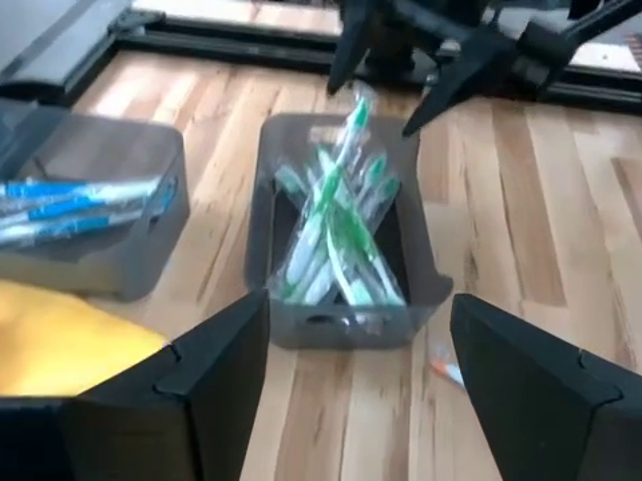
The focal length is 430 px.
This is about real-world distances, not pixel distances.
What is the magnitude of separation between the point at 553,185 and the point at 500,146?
75mm

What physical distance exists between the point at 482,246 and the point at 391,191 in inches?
3.98

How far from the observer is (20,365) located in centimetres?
30.4

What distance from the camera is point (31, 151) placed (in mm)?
438

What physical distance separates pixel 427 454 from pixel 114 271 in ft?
0.853

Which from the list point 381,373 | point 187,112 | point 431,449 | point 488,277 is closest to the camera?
point 431,449

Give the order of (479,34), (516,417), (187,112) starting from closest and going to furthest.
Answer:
1. (516,417)
2. (479,34)
3. (187,112)

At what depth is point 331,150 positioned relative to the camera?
382 millimetres

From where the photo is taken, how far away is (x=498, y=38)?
0.865 ft

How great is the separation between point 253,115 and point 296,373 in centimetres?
32.1

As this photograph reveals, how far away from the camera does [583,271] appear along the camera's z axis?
39.6 cm

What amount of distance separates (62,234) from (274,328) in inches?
8.62

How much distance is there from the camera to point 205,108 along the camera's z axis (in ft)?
1.722

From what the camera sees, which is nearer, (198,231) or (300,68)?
(198,231)

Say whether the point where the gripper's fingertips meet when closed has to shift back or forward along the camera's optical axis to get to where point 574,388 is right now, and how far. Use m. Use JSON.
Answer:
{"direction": "back", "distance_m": 0.048}

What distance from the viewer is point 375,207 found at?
397 millimetres

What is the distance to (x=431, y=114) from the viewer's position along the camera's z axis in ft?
0.891

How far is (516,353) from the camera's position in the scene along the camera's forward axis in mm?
76

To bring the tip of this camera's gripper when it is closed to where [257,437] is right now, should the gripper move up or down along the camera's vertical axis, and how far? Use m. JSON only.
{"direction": "down", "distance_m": 0.118}

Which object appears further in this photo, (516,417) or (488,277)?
(488,277)

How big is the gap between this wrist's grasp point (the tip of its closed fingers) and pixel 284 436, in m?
0.228

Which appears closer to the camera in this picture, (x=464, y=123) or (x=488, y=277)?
(x=488, y=277)

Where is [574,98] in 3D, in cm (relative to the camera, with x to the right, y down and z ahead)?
(32.4, -18.2, 54.7)

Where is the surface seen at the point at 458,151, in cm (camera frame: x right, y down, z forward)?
(15.7, -10.2, 49.3)

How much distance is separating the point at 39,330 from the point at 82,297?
3.9cm

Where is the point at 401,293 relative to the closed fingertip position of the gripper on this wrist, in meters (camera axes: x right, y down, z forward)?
(0.057, 0.024, 0.255)

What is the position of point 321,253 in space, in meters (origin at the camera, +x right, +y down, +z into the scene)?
(0.001, 0.010, 0.334)
